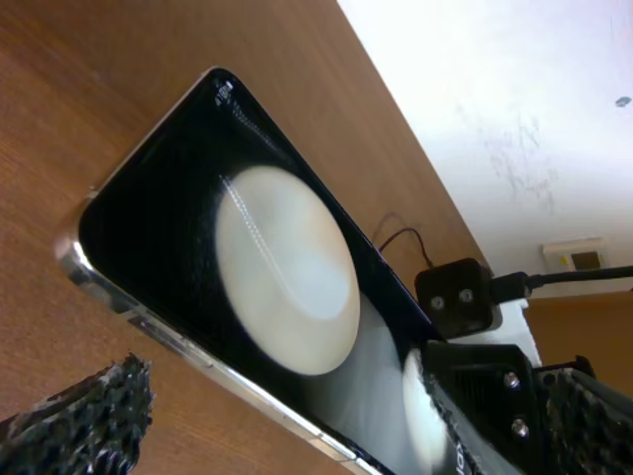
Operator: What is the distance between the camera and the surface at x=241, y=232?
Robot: about 3.9 inches
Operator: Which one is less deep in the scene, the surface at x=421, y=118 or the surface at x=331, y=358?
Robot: the surface at x=331, y=358
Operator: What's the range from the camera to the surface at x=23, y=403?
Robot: about 11.1 inches
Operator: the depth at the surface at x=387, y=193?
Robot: about 26.5 inches
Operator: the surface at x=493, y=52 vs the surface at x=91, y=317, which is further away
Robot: the surface at x=493, y=52
